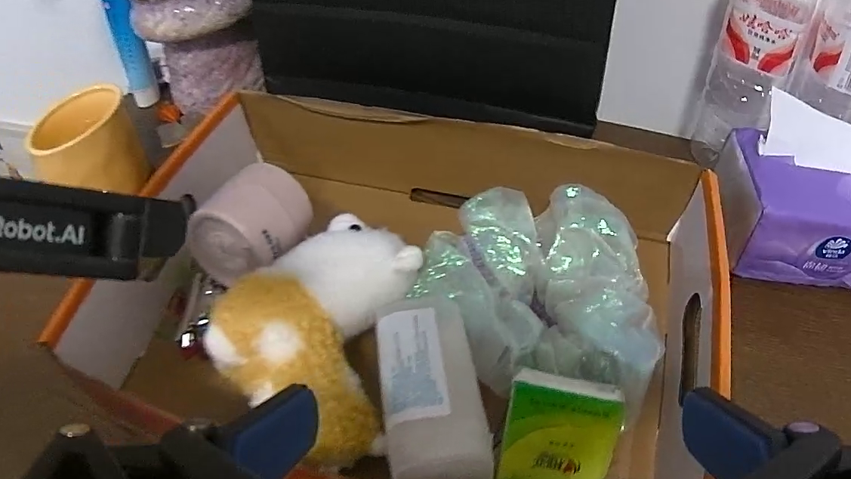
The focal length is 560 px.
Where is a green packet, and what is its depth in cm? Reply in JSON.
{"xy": [562, 424], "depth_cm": 23.5}
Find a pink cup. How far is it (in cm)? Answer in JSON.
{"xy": [260, 215], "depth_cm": 27.1}
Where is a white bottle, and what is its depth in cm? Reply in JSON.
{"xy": [772, 4], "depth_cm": 32.9}
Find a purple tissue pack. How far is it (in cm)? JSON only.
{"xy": [801, 226], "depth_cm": 32.4}
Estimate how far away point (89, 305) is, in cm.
25.2
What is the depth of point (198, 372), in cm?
29.6
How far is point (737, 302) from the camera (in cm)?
35.4
